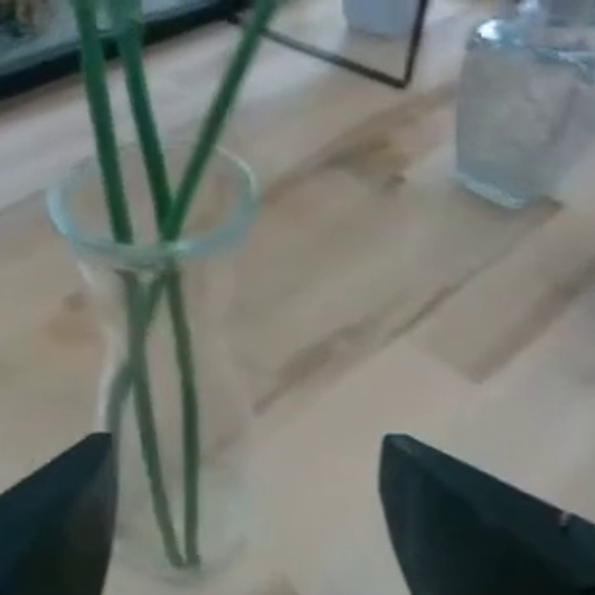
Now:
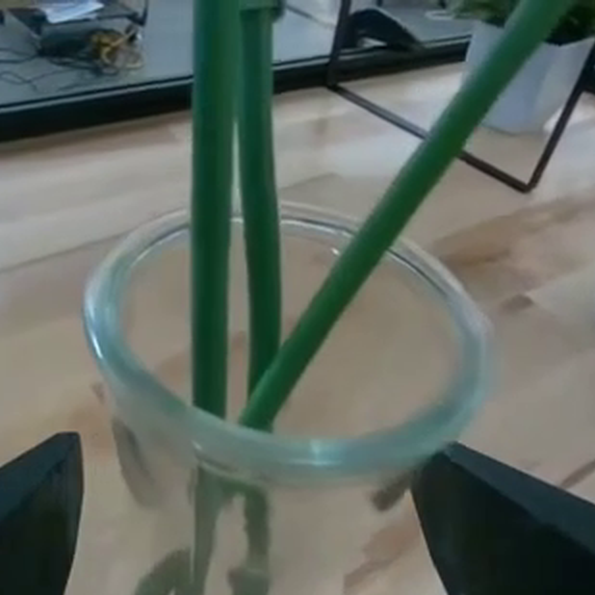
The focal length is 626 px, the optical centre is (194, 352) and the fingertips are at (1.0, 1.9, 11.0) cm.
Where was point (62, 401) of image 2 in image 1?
[43, 317]
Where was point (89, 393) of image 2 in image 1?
[63, 307]
